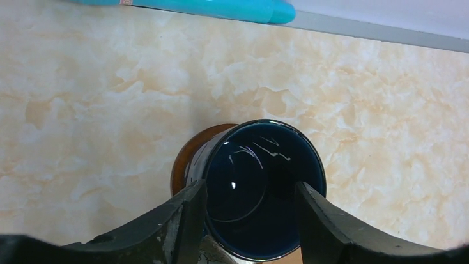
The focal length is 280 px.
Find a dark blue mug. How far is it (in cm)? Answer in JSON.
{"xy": [260, 156], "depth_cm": 25.1}
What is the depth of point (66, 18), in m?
0.21
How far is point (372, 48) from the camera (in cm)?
33.9
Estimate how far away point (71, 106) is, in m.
0.21
